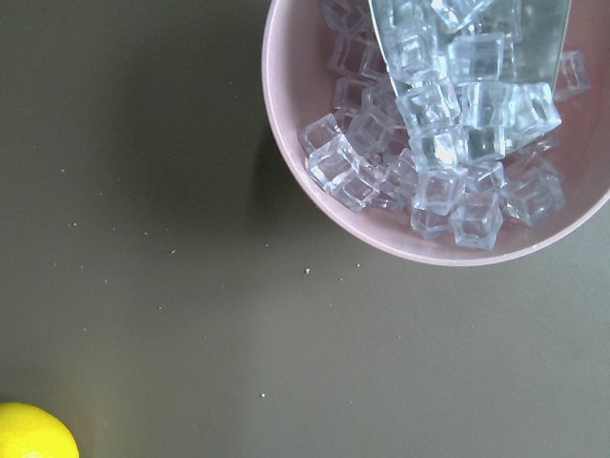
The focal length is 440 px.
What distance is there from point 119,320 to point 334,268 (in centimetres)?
16.3

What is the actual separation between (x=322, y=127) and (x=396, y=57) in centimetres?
5.9

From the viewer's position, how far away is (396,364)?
32.9cm

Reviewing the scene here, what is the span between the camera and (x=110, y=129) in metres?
0.32

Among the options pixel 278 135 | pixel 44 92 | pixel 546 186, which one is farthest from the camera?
pixel 44 92

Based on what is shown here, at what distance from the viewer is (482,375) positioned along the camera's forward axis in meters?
0.33

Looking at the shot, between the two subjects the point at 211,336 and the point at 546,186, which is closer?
the point at 546,186

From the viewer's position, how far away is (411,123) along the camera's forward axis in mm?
235

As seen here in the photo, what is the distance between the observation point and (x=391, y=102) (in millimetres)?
255

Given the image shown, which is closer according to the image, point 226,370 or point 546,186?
point 546,186

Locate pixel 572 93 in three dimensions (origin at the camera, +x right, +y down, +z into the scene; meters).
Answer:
(0.159, -0.080, 0.262)

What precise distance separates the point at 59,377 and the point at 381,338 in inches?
9.55

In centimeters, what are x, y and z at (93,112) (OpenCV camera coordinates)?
(-15.2, -8.3, 31.5)

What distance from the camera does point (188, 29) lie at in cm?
31.1

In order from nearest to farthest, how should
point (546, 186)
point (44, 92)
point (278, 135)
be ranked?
point (278, 135)
point (546, 186)
point (44, 92)

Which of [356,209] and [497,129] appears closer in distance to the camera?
[497,129]

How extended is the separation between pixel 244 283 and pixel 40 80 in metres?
0.21

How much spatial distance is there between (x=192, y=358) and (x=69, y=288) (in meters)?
0.10

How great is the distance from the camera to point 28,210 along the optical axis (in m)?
0.32

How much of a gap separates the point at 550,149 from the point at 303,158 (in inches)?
6.16

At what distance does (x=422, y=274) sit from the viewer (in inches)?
12.80

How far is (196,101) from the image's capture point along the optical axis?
1.034 feet

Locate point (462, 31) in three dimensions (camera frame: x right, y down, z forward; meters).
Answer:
(0.079, -0.099, 0.222)
